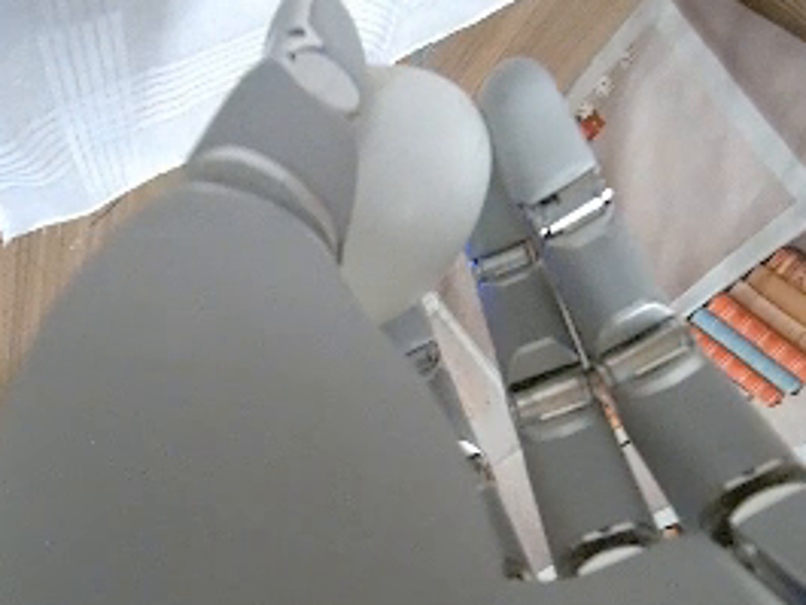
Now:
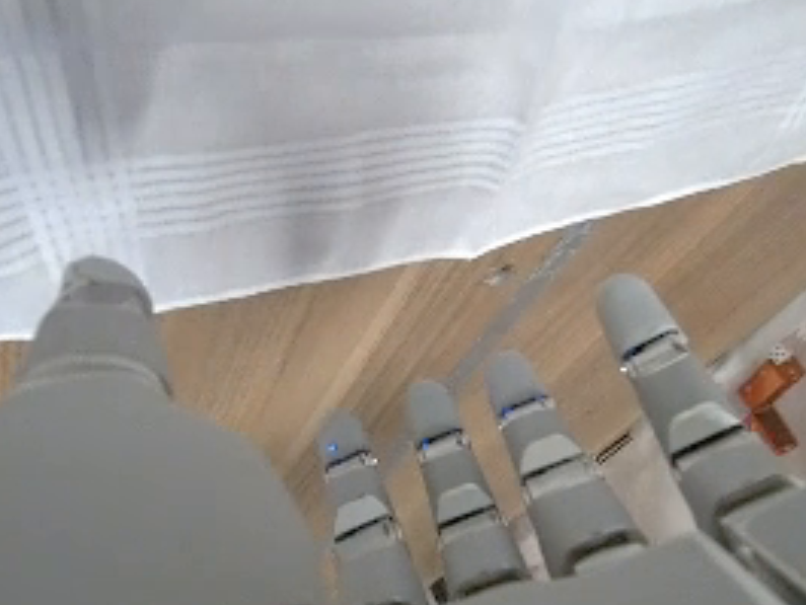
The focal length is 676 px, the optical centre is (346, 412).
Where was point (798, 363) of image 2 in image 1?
[598, 116]
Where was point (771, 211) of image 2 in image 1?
[567, 1]
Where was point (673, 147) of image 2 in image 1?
out of view
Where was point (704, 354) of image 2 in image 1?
hidden
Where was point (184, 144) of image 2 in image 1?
[167, 58]
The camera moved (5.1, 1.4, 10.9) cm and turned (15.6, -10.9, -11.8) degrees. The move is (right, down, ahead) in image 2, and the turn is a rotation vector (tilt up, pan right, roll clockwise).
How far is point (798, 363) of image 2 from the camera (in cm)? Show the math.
Same point in image 1: (598, 116)
Lens distortion: small, but non-square pixels can throw off triangulation
Depth ≈ 47.8 cm
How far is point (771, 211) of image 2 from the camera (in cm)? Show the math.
Same point in image 1: (567, 1)
Lens distortion: small, but non-square pixels can throw off triangulation
Depth ≈ 36.1 cm
